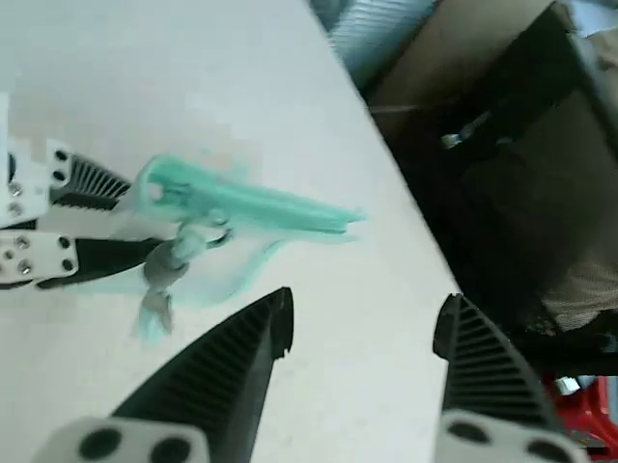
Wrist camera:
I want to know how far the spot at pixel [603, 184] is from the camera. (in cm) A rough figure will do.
Approximately 67 cm.
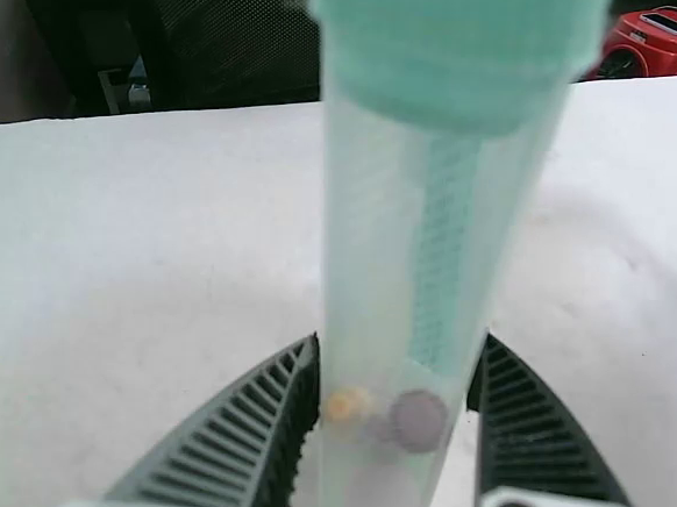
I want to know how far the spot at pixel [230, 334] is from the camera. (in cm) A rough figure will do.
Approximately 27 cm.
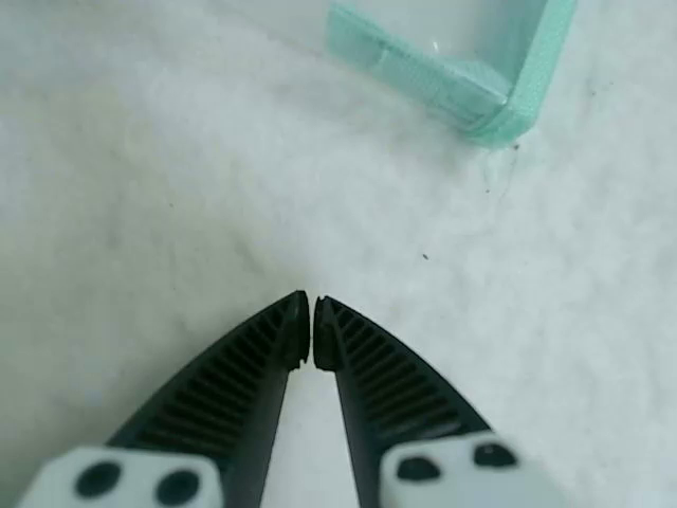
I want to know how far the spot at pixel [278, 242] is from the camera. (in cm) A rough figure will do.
Approximately 17 cm.
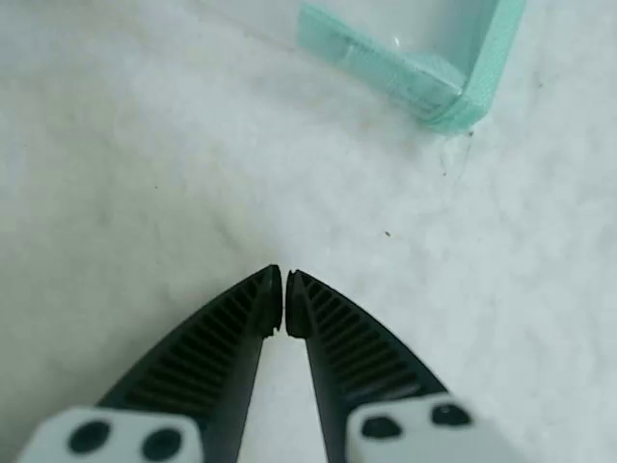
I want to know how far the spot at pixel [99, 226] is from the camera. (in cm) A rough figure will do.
Approximately 16 cm.
